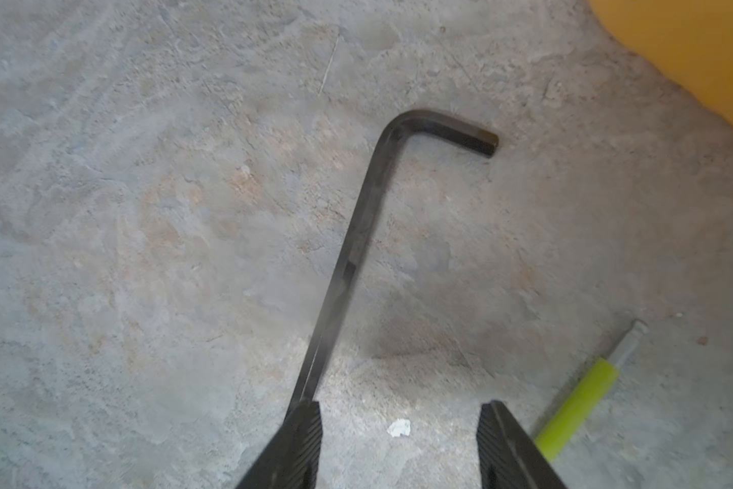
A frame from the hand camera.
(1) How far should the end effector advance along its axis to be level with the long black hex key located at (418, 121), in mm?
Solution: 68 millimetres.
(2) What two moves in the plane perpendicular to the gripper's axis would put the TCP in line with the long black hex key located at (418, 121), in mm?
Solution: Right: 5 millimetres / up: 60 millimetres.
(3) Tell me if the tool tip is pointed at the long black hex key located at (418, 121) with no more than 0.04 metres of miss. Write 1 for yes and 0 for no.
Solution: 0
